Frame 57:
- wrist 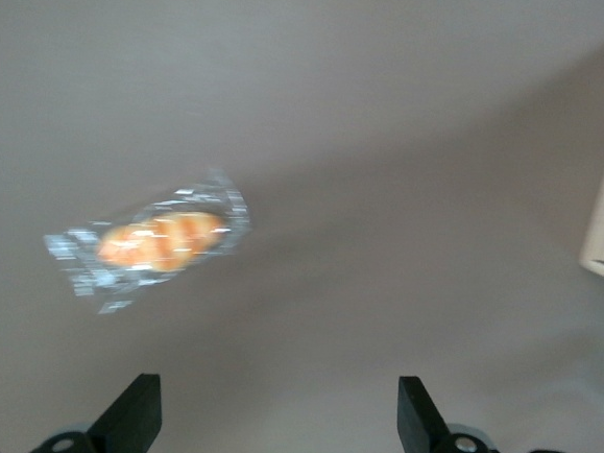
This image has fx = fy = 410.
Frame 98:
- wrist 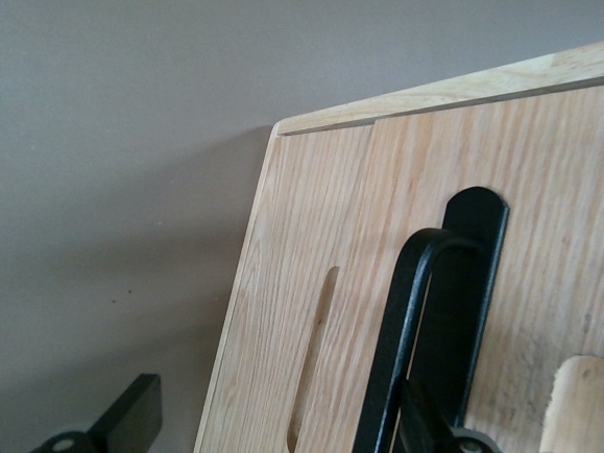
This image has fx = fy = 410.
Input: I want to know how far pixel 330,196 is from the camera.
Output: The distance between the camera and pixel 330,196 comes out to 26.6 cm.
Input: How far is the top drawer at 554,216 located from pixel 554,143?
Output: Going straight from the top drawer at 554,216 to pixel 554,143 covers 2.7 cm.
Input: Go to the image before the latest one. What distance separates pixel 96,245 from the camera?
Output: The camera sees pixel 96,245 at a depth of 45.7 cm.
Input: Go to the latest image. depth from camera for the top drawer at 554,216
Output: The top drawer at 554,216 sits 13.9 cm from the camera.
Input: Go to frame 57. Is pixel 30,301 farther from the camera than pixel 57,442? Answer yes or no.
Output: yes
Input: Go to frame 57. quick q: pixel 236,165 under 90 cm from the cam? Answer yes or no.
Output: yes
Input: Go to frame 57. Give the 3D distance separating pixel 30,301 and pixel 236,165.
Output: As the crow flies, pixel 30,301 to pixel 236,165 is 28.3 cm.
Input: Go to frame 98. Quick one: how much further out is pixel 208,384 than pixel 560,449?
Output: Relative to pixel 560,449, pixel 208,384 is further back by 25.4 cm.
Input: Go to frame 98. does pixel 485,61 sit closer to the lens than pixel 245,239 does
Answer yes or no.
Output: no
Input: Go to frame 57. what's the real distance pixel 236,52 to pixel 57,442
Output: A string stretched from pixel 236,52 to pixel 57,442 would measure 40.5 cm.
